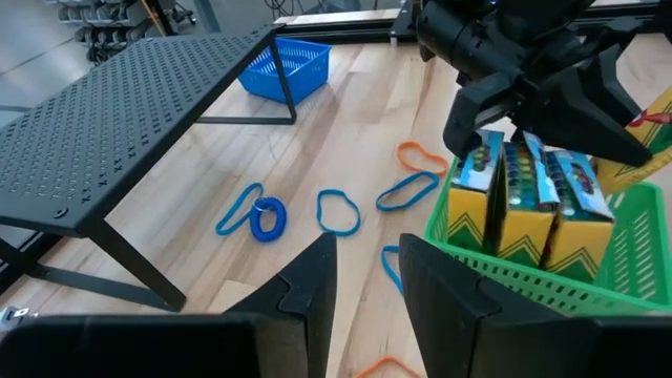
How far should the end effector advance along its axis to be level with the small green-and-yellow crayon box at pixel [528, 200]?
The small green-and-yellow crayon box at pixel [528, 200]: 8.5 cm.
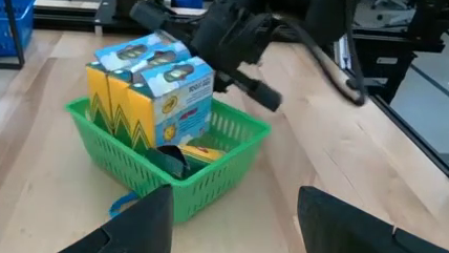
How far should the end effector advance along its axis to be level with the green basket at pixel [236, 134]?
The green basket at pixel [236, 134]: 19.9 cm.
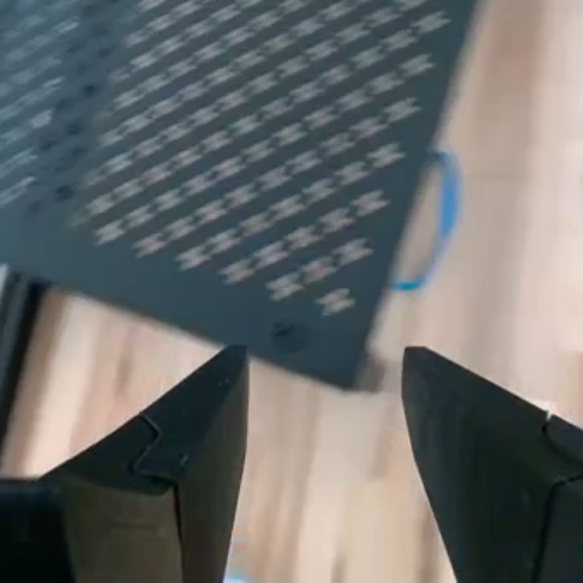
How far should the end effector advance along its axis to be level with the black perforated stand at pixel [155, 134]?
The black perforated stand at pixel [155, 134]: 10.1 cm.
